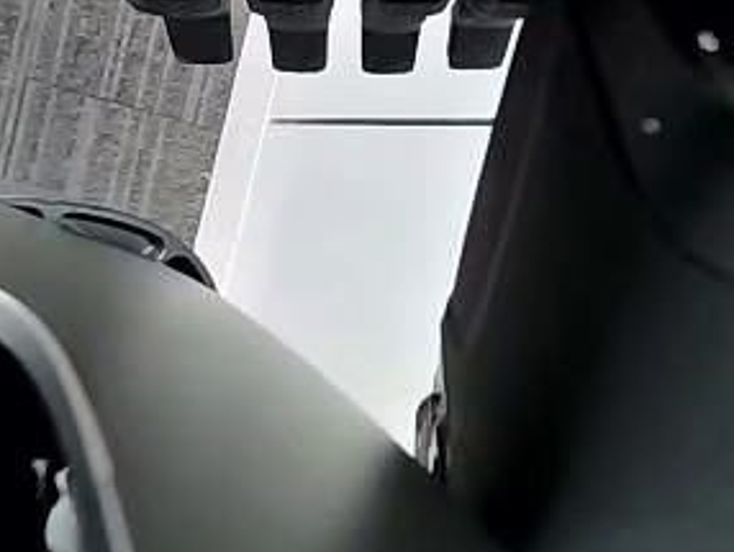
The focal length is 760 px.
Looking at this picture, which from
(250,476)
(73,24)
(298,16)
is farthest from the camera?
(73,24)

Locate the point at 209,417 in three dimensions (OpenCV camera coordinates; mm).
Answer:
(-15, 13, 75)

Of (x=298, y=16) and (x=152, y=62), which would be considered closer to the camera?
(x=298, y=16)

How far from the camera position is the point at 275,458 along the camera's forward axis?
7.2cm

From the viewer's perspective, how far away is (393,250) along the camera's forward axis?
37.0 centimetres

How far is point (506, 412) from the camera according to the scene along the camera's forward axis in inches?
2.64

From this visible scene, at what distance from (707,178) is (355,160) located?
0.378 m

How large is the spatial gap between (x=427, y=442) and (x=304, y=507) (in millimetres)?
24

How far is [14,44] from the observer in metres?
0.547

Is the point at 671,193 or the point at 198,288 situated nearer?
the point at 671,193

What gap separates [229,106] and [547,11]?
0.592 m

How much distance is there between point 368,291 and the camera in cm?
38.4

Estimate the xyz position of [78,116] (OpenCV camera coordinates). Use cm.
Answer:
(-22.2, -12.3, 57.8)

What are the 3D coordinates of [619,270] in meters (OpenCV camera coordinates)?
(0.018, 0.000, 0.053)

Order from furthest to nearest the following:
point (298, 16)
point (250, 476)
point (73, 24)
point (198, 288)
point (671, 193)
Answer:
1. point (73, 24)
2. point (298, 16)
3. point (198, 288)
4. point (250, 476)
5. point (671, 193)

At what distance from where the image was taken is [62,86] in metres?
0.568

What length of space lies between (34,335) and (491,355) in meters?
0.048

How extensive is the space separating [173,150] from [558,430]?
594 mm

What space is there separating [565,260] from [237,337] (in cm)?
4.5

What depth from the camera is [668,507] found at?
0.062 m

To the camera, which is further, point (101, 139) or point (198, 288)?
point (101, 139)

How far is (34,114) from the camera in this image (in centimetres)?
56.2

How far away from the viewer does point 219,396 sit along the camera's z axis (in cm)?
7.9
